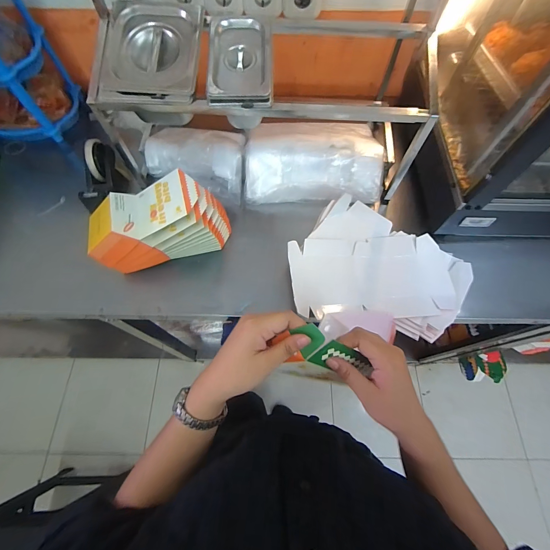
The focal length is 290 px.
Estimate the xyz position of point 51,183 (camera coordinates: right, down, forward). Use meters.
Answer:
(-0.641, -0.263, 0.832)

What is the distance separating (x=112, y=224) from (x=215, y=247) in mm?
193

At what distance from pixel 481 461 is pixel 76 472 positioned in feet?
5.309

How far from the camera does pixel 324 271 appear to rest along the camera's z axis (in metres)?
0.587

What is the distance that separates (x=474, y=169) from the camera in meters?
0.529

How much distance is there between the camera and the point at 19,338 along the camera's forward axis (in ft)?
3.956

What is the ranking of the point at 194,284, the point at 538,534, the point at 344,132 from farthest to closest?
the point at 538,534
the point at 344,132
the point at 194,284

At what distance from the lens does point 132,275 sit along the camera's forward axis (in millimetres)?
609

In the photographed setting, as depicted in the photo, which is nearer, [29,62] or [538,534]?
[29,62]

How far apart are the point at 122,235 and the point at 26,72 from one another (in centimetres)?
46.8

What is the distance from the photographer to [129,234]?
1.723 ft

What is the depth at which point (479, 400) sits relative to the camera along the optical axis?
1.237 metres

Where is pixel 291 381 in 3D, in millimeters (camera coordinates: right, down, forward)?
(68, 445, 1215)

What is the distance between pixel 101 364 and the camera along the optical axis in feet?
4.321

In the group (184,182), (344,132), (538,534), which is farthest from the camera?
(538,534)

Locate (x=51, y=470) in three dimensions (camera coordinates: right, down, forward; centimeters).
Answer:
(-90.2, 78.8, 117.2)

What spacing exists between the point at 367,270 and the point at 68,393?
1.366 meters

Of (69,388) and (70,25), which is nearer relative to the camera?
(70,25)

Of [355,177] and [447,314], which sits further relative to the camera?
[355,177]

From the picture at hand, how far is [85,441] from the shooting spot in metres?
1.245

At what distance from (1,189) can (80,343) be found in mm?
774

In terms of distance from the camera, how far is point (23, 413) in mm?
1323

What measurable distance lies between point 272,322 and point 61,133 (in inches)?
32.18
